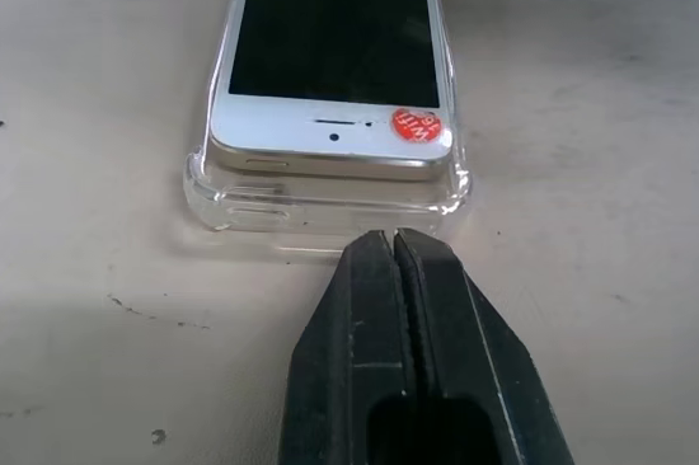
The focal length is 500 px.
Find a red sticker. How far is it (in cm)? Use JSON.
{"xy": [414, 126], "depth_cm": 10.8}
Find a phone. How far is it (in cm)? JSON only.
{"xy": [333, 81], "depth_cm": 11.4}
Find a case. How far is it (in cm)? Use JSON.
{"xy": [310, 212], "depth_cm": 10.6}
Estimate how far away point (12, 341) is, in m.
0.092
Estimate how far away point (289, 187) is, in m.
0.105
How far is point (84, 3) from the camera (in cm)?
14.1
